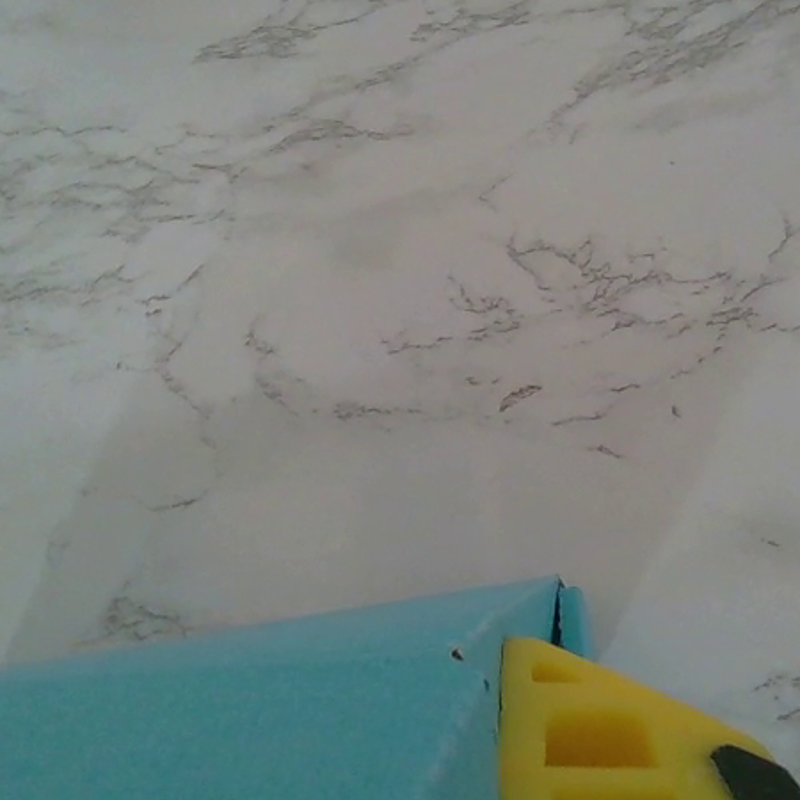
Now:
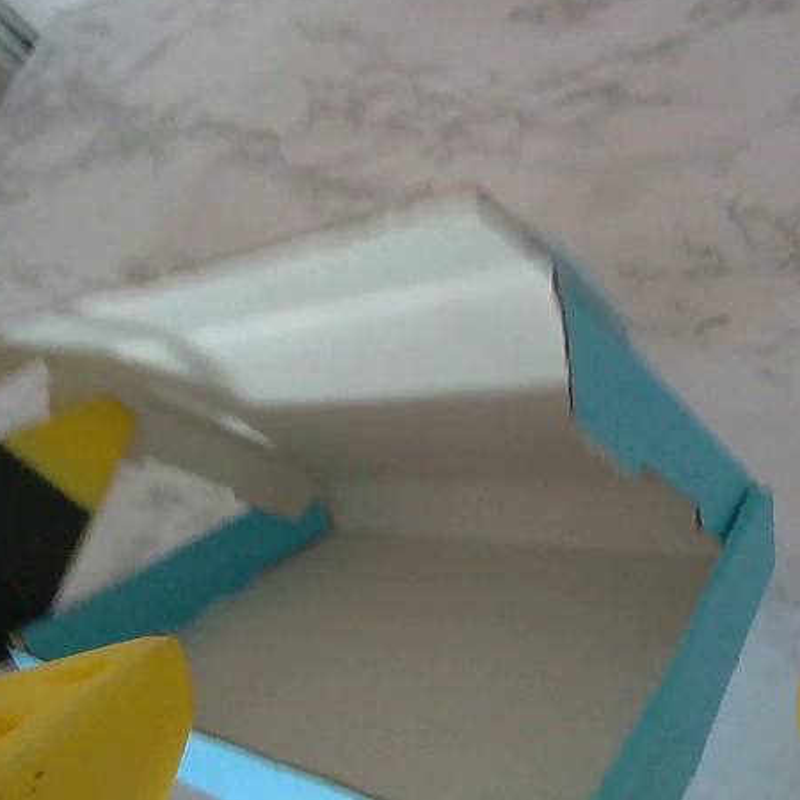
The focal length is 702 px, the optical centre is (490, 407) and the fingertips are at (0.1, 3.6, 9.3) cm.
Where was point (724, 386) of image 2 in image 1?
[554, 477]
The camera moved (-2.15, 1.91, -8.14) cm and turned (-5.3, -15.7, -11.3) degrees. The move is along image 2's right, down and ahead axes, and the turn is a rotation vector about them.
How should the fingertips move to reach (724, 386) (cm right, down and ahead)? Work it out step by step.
In image 1: (554, 477)
Lens distortion: small
Without the rotation = (554, 477) rotated by (5.3, 15.7, 11.3) degrees = (746, 446)
Parallax in y = 446 - 386 = 60 px
Pixels from centre = 446 - 407 = 39 px
Depth = (focal length * move down - pixels from centre * move ahead) / parallax = (702 * 1.91 - 39 * (-8.14)) / 60 = (1340.82 - (-317.46)) / 60 = 1658.28 / 60 = 27.6 cm
Right of the camera = (x - centre x) * depth / focal length = (724 - 490) * 27.6 / 702 = 9.2 cm
Down from the camera = (y - centre y) * depth / focal length = (386 - 407) * 27.6 / 702 = -0.8 cm
From the fingertips = (right, down, depth) - fingertips = (9.2, -0.8, 27.6) - (0.1, 3.6, 9.3) = (9.1, -4.4, 18.3) cm
If I closed now, would that point be between the fingertips? no
